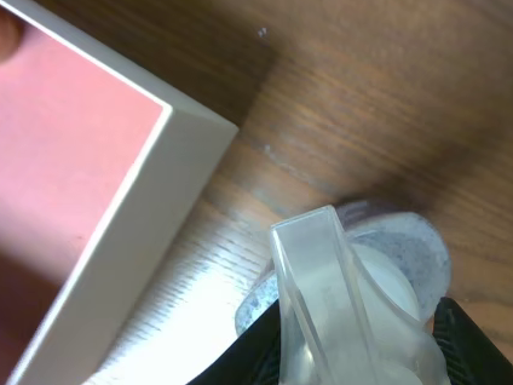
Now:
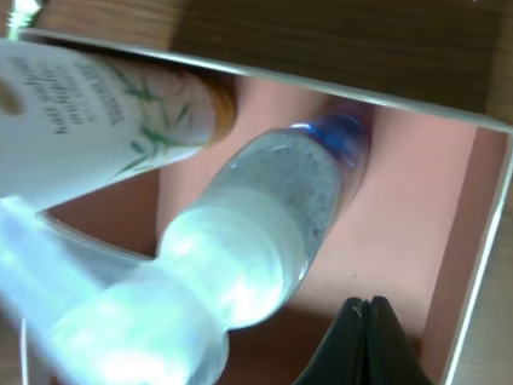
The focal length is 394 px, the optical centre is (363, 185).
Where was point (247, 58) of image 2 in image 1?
[49, 2]
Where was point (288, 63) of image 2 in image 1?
[87, 22]
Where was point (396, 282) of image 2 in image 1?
hidden
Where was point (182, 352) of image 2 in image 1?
out of view
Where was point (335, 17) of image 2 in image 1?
[143, 1]
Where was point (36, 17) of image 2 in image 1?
out of view
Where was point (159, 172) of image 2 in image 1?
out of view
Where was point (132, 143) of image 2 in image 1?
out of view
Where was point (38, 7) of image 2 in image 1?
out of view
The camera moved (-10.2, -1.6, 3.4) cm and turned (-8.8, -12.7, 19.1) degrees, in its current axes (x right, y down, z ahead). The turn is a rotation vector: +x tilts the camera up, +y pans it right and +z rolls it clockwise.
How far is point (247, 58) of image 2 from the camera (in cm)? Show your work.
Match in image 1: (49, 2)
Lens distortion: small
With the camera's turn undone = (49, 2) rotated by (8.8, 12.7, -19.1) degrees = (112, 51)
Shift in x = 112 - 247 = -135 px
Pixels from centre = 112 - 363 = -251 px
Depth = (focal length * move right - pixels from centre * move ahead) / shift = (394 * (-10.2) - (-251) * 3.4) / (-135) = (-4018.8 - (-853.4)) / (-135) = -3165.4 / (-135) = 23.4 cm
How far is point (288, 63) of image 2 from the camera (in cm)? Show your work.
Match in image 1: (87, 22)
Lens distortion: small
With the camera's turn undone = (87, 22) rotated by (8.8, 12.7, -19.1) degrees = (147, 56)
Shift in x = 147 - 288 = -141 px
Pixels from centre = 147 - 363 = -216 px
Depth = (focal length * move right - pixels from centre * move ahead) / shift = (394 * (-10.2) - (-216) * 3.4) / (-141) = (-4018.8 - (-734.4)) / (-141) = -3284.4 / (-141) = 23.3 cm
